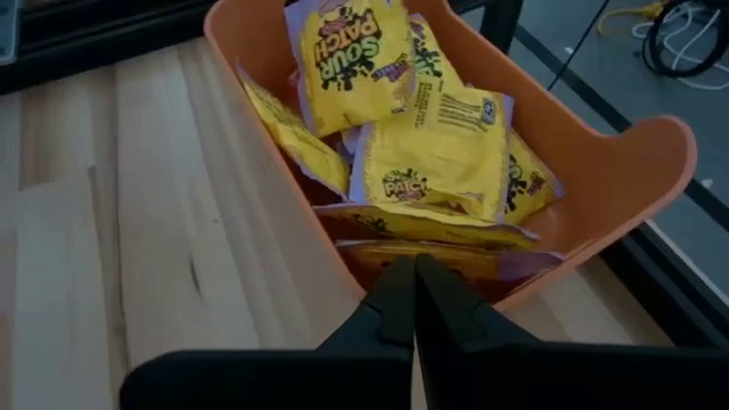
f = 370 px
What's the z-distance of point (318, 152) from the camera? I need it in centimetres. It's about 16.1 cm away.
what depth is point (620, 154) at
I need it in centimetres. 16.4 cm, roughly.
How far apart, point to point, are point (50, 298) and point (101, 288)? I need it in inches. It's about 1.0 in.
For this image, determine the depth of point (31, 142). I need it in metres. Roughly 0.253 m.
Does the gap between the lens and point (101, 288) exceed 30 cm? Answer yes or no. No.
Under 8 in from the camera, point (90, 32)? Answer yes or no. No.
